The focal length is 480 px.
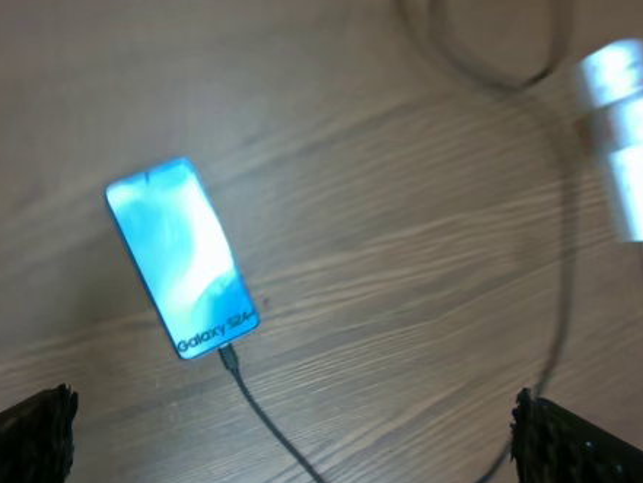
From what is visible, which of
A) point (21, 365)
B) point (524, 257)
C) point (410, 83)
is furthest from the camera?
point (524, 257)

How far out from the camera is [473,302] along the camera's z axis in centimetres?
48.1

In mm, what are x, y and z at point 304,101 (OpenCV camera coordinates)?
(-16, -128, 435)

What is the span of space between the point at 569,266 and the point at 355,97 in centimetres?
29.2

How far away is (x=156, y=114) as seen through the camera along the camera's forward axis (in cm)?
39.6

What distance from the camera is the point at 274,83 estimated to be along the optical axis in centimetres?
42.7

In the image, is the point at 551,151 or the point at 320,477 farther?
the point at 551,151

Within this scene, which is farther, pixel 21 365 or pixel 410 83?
pixel 410 83

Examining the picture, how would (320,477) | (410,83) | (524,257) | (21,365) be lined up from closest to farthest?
(21,365) → (320,477) → (410,83) → (524,257)

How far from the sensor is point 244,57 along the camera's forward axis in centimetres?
42.0

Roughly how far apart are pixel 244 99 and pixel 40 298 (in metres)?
0.238

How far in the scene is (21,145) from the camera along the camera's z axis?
1.196 feet

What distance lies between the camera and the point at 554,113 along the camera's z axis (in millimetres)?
516

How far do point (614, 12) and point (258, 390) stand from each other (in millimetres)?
557

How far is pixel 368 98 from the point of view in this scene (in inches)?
17.85

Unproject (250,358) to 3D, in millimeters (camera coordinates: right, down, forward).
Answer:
(-63, 103, 414)

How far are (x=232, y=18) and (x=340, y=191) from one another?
7.14 inches

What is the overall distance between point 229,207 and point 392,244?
15.8 centimetres

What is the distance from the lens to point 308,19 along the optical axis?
0.438 meters

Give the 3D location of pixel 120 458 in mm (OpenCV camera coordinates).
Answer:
(-168, 181, 382)

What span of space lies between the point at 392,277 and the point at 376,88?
7.13 inches

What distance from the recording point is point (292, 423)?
0.424 meters
